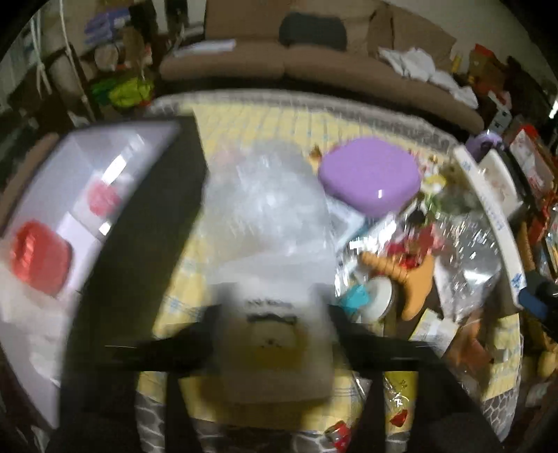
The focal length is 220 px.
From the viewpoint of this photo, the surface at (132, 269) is 0.130 m away.
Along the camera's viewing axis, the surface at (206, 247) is 0.230 m out.
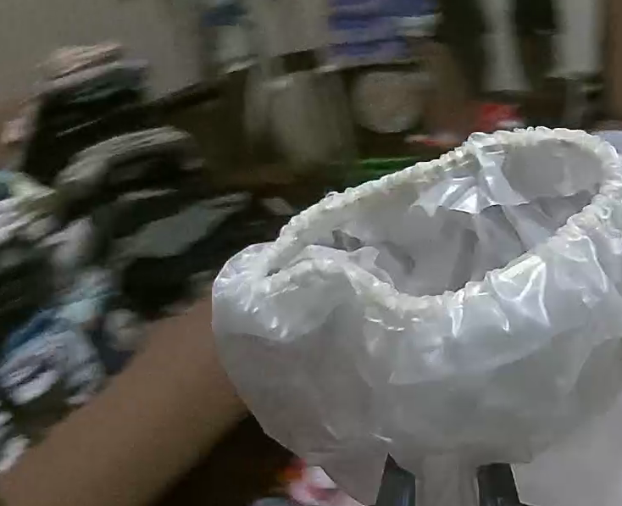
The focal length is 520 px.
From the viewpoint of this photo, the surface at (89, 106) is 0.926 m away.
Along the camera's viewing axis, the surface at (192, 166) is 1.031 m out.
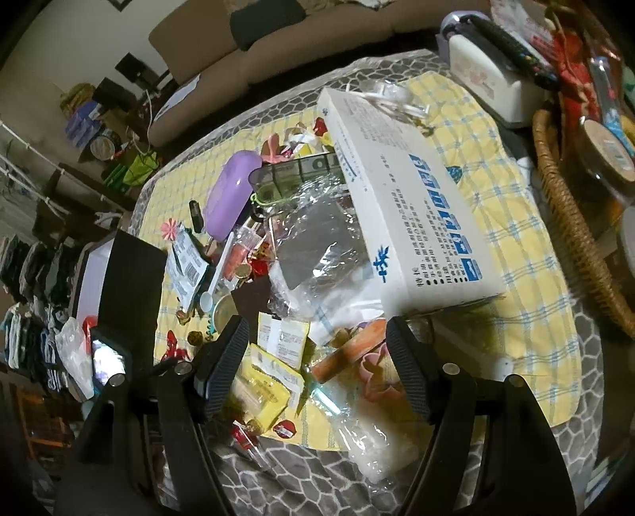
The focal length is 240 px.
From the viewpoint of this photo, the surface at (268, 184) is 0.223 m away.
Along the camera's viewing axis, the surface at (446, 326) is 0.196 m out.
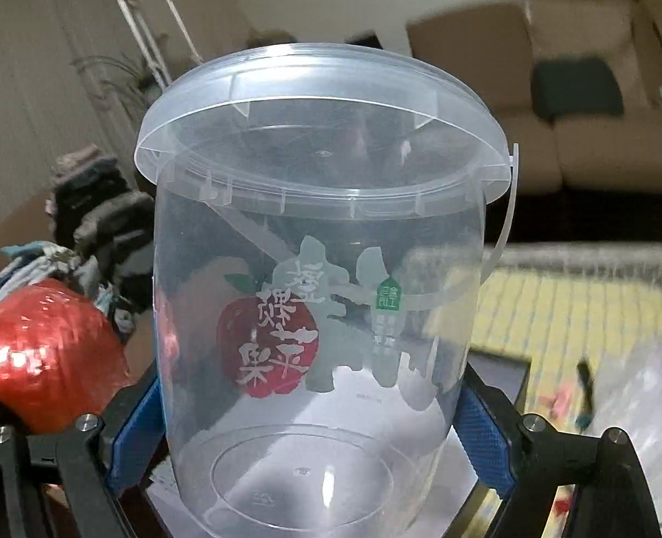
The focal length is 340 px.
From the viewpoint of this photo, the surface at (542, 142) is 0.868 m away.
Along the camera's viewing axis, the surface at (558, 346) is 0.360 m out.
